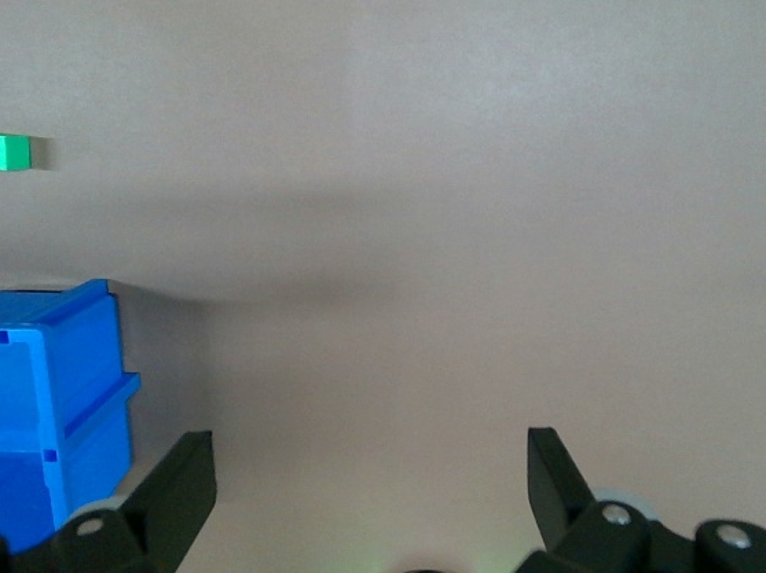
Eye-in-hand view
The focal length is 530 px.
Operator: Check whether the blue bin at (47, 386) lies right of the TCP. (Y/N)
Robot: N
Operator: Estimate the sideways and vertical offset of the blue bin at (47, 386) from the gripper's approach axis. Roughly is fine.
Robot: Shift 30 cm left and 10 cm down.
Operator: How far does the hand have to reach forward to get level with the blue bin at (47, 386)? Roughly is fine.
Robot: That'd be 29 cm.
